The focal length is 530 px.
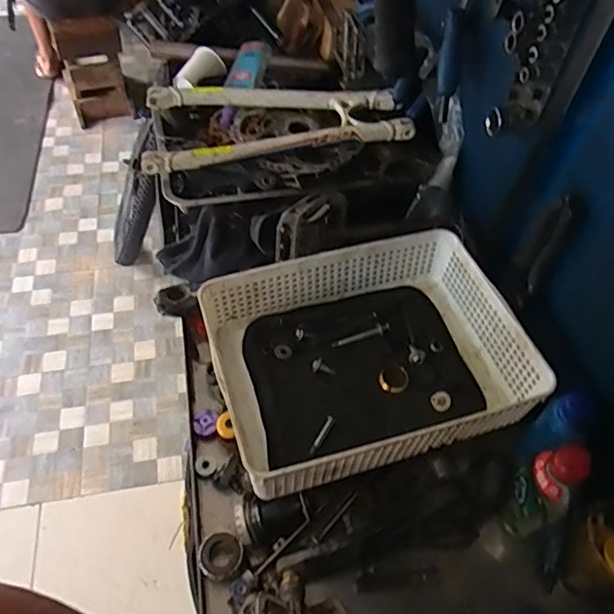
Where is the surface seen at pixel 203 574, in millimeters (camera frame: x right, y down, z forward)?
(-102, 264, 526)

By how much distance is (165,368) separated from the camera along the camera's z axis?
161.1 cm

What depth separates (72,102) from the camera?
7.569ft

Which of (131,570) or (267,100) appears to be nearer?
(267,100)

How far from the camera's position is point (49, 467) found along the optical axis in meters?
1.439

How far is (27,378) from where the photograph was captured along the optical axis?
1599mm

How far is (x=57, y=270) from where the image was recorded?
1.845 metres

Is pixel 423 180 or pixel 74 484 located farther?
pixel 74 484

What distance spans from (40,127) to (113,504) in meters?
1.698

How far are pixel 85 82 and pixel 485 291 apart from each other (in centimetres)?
219.8

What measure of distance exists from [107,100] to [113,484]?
63.91 inches

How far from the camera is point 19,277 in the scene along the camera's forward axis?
1.817 m

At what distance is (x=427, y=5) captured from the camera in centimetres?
77.5

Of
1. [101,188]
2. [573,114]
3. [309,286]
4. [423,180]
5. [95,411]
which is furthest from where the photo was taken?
[101,188]

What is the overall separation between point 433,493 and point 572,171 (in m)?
0.357

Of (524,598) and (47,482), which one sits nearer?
(524,598)

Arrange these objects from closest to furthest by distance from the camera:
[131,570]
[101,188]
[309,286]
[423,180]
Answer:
[309,286] → [423,180] → [131,570] → [101,188]

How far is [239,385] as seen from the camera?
617 mm

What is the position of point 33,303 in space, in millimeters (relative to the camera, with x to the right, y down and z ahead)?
(-889, -11, 1736)

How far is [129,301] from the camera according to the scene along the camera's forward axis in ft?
5.791

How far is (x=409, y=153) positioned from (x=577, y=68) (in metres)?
0.283

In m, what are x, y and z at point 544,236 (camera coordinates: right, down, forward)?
(0.262, -0.078, 0.589)

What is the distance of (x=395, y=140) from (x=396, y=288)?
8.67 inches
